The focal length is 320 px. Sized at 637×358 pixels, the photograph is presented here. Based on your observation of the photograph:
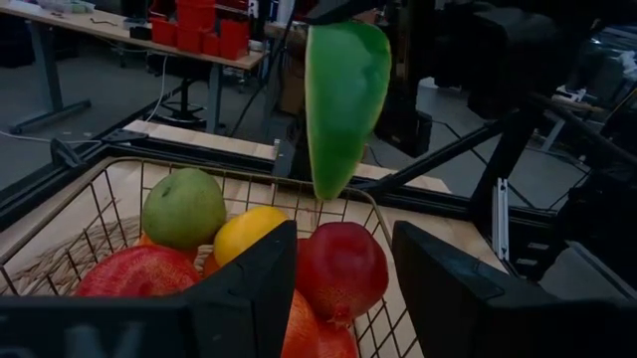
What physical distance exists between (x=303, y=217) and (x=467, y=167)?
330.6 centimetres

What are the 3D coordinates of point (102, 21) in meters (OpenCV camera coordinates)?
(-1.365, -1.005, 1.989)

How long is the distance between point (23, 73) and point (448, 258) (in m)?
4.217

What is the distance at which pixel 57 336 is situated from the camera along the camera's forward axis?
0.111 feet

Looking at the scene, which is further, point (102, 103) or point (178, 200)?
point (102, 103)

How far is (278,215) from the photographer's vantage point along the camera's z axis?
1.005 feet

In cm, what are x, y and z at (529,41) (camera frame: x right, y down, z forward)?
(13.0, -8.8, 20.0)

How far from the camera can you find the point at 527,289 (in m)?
0.062

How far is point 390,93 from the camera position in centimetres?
26.4

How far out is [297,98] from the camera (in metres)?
2.483

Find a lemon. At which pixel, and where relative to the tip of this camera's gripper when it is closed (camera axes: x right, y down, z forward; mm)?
(249,231), offset (-72, 23, 168)

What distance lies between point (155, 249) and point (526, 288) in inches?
8.67

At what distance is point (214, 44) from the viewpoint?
201.5 centimetres

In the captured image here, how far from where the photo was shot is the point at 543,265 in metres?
0.709

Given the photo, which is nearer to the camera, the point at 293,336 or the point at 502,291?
the point at 502,291

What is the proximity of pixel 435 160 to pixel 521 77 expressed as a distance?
0.407 metres

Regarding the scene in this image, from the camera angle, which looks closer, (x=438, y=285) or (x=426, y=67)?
(x=438, y=285)

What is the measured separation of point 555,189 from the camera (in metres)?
3.357

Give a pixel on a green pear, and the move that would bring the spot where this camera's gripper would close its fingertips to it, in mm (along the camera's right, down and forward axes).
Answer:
[183,207], offset (-131, 3, 174)
